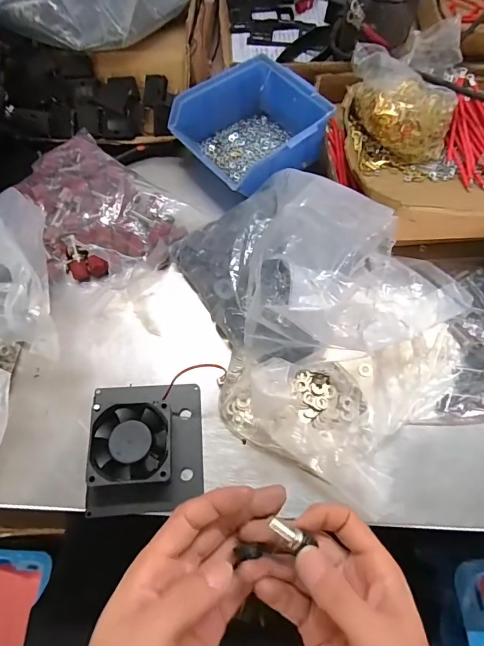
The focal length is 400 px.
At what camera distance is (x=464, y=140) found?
43.6 centimetres

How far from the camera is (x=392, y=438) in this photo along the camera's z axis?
333 millimetres

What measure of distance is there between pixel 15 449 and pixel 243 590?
0.218m

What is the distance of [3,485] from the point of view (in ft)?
1.063

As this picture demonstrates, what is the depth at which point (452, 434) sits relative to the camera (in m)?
0.328

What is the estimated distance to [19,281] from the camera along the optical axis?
281mm

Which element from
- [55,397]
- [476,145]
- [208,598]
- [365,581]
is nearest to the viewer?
[208,598]

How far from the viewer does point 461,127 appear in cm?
44.2

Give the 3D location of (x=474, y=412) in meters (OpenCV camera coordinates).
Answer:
(0.191, 0.073, 0.329)

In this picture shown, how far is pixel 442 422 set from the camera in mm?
333

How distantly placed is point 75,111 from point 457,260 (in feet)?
1.438

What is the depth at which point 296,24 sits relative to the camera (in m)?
0.567

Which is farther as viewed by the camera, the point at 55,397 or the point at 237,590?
the point at 55,397

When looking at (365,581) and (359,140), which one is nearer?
(365,581)

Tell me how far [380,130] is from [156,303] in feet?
0.970

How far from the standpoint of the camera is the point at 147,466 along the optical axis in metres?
0.303

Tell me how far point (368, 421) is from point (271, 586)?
0.139 m

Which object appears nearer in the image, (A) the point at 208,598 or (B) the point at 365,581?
(A) the point at 208,598

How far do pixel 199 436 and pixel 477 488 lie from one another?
22.1 centimetres

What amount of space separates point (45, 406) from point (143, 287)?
138 millimetres

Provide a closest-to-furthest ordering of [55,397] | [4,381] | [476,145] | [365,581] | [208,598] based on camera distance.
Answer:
[208,598], [365,581], [4,381], [55,397], [476,145]

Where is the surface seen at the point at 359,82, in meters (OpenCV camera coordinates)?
(0.131, -0.268, 0.447)

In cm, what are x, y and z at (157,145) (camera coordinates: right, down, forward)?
(-9.7, -20.3, 46.1)
